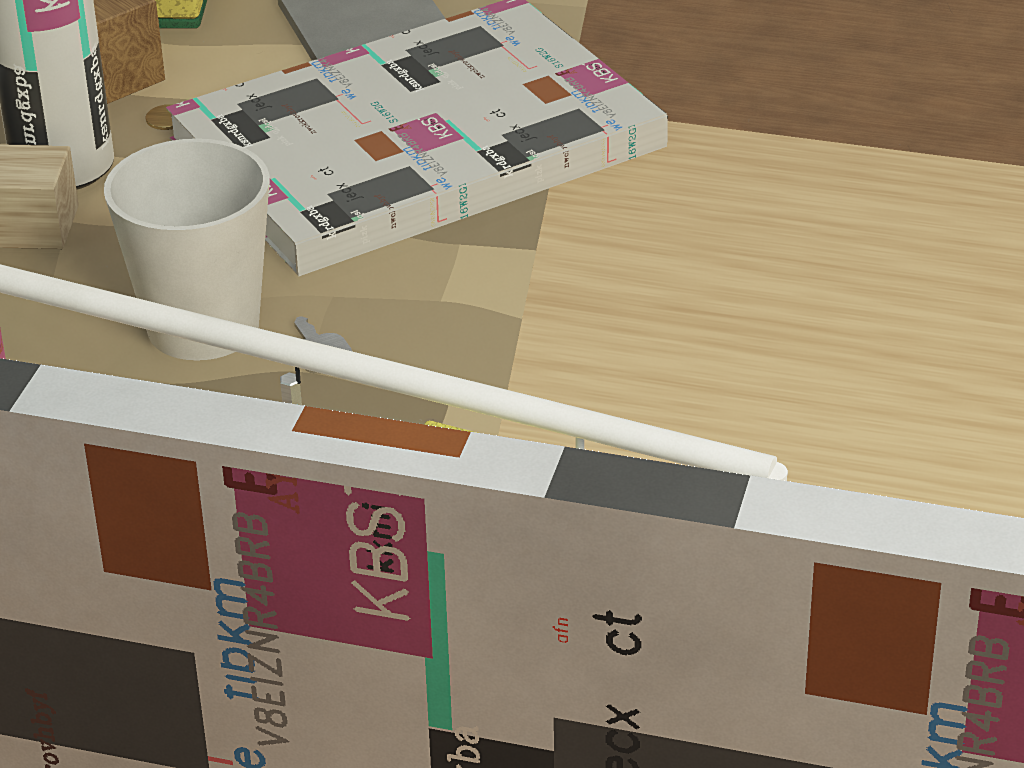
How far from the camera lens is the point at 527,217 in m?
1.295

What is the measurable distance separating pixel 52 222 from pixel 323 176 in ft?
0.443

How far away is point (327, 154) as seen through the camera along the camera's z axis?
1309mm

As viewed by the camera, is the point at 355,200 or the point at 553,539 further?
the point at 355,200

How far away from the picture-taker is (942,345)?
1.206m

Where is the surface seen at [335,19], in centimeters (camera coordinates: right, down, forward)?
(-9.8, -20.2, 143.9)

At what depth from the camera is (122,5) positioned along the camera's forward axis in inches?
53.97

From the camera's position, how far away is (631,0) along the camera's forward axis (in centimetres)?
277.0

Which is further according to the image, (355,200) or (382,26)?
(382,26)

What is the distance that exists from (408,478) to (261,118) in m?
0.731

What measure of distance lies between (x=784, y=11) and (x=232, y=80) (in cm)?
143.0

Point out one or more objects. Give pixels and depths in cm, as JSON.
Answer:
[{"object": "cup", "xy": [193, 254], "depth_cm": 116.0}]

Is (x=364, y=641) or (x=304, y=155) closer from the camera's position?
(x=364, y=641)

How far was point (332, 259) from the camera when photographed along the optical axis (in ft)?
4.150

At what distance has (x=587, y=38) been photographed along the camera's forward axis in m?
2.709

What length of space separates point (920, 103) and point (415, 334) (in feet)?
4.827

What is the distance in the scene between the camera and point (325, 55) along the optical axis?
1.408 metres

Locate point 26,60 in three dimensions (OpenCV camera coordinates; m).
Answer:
(-0.237, -0.158, 1.269)
